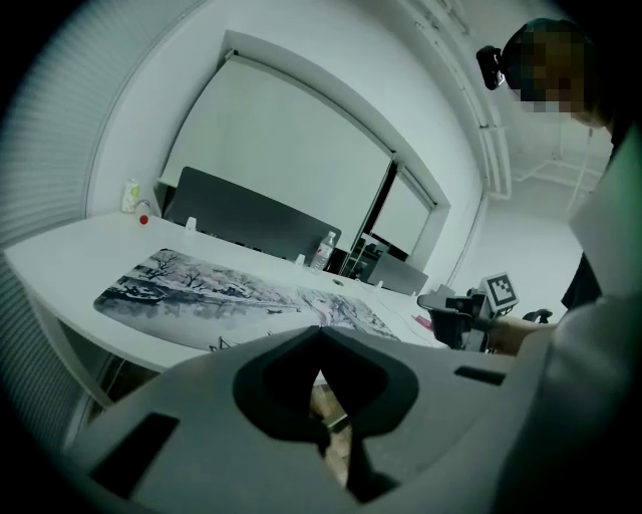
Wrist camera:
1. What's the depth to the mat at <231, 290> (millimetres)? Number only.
347
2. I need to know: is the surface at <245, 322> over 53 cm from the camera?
no
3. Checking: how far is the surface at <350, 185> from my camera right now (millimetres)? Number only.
938
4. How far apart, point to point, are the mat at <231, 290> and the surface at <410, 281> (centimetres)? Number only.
136.9
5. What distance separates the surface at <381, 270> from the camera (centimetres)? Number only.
102.4
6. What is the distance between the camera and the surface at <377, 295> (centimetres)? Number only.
87.6
